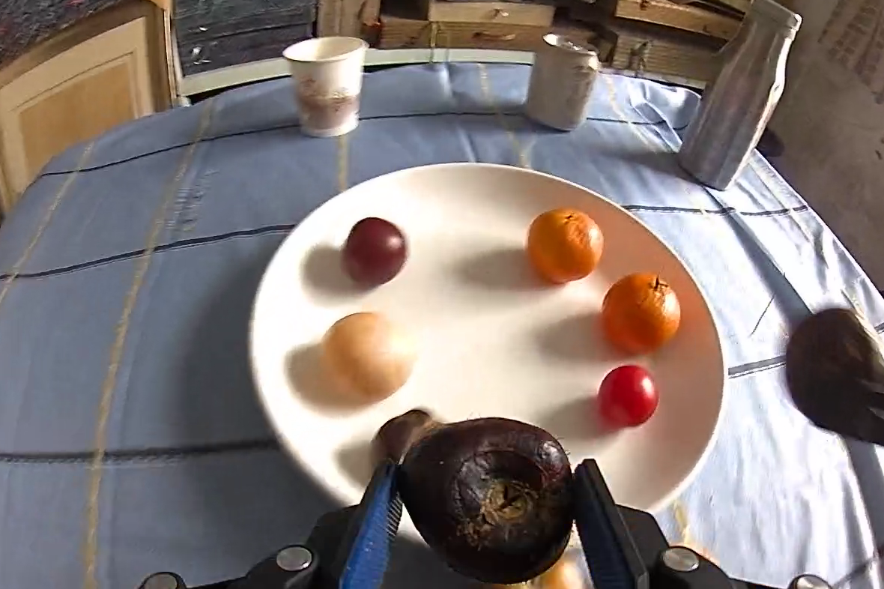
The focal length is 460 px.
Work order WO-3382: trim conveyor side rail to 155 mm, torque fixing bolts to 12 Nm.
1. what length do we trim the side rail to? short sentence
Trim the side rail to 155 mm.
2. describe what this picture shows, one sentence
A gripper holds a dark, round object over a white plate with oranges and other round items on a blue tablecloth, with a cup, a can and a bottle standing behind.
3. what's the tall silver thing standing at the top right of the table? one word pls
Bottle
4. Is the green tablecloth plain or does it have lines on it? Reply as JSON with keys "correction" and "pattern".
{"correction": "the tablecloth is blue, not green", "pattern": "lines"}
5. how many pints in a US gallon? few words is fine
8 US pints
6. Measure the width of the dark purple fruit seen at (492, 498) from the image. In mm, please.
42
